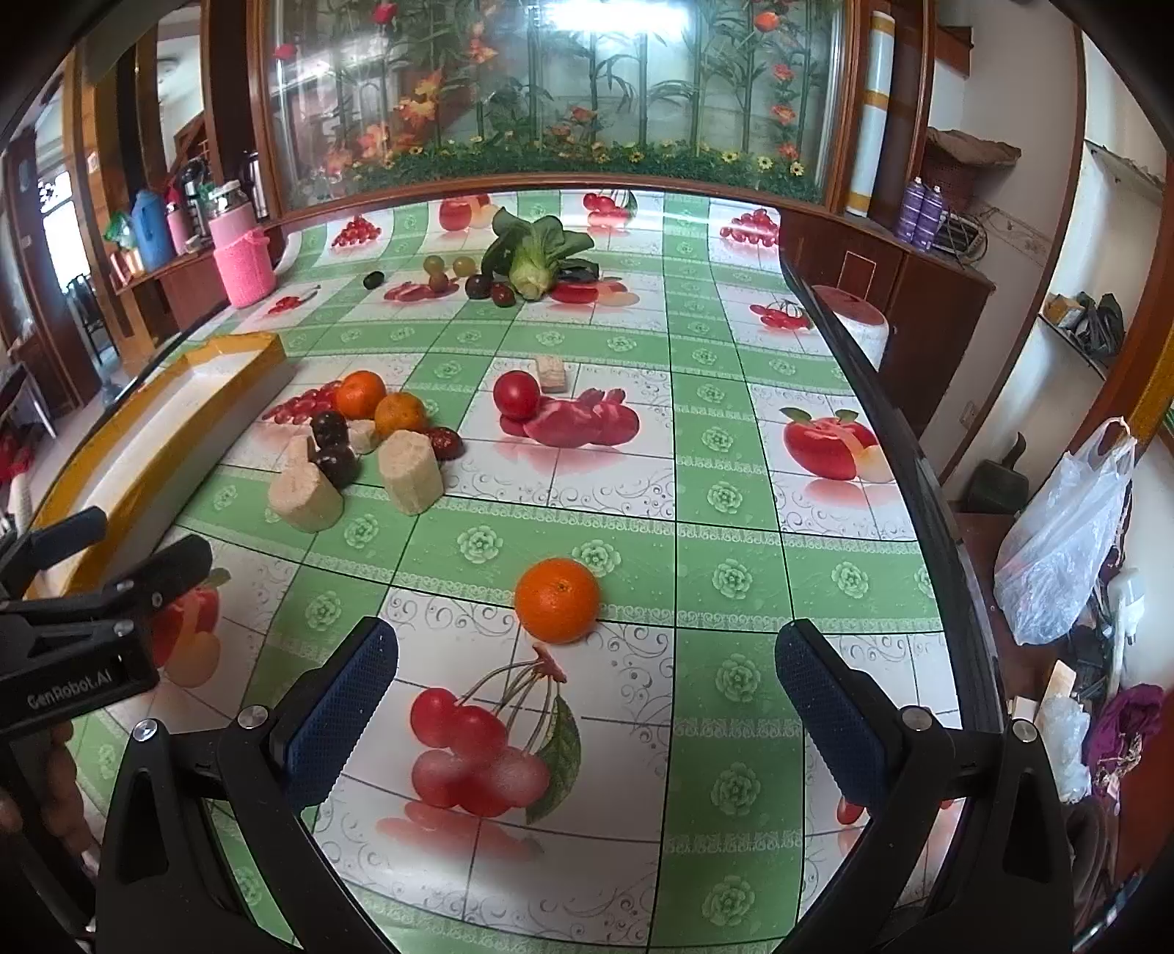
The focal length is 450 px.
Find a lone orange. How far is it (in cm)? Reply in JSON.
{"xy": [557, 599], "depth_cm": 16.5}
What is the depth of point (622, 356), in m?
0.331
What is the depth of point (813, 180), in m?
0.961
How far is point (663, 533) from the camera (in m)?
0.222
